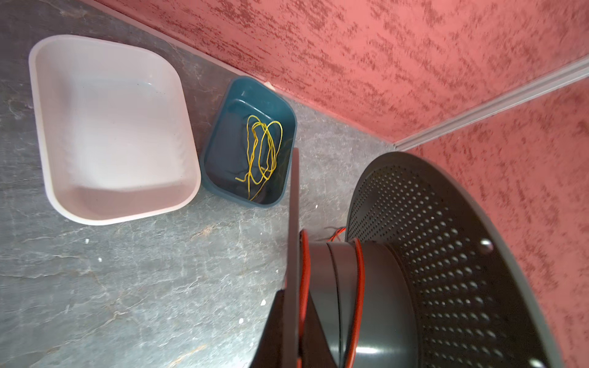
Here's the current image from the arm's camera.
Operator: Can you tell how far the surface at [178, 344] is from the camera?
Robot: about 312 mm
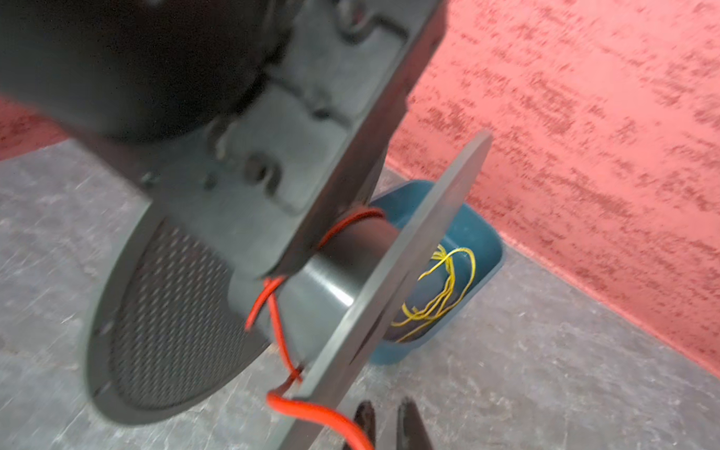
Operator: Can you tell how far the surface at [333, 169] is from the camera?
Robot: about 65 mm
